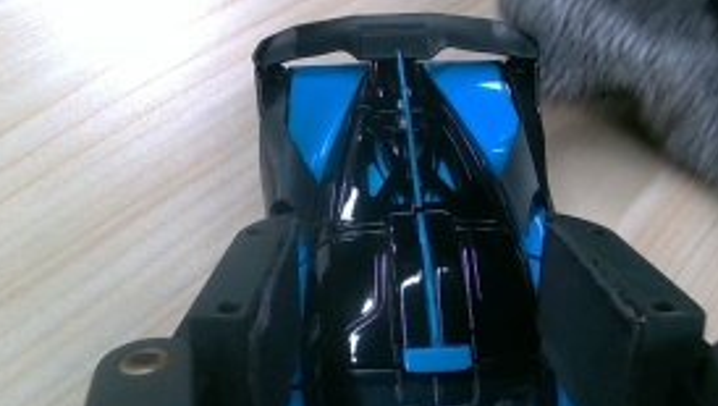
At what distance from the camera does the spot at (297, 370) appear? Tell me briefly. The camera is 8.6 centimetres from the spot at (297, 370).
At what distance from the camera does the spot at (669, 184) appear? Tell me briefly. The spot at (669, 184) sits about 15.7 centimetres away.
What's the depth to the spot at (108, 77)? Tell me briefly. Its depth is about 17.6 centimetres.
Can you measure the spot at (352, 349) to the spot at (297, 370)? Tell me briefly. Roughly 0.9 centimetres in a straight line.
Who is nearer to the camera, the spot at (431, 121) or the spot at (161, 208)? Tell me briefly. The spot at (431, 121), I think.
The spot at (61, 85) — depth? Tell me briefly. About 17.4 centimetres from the camera.
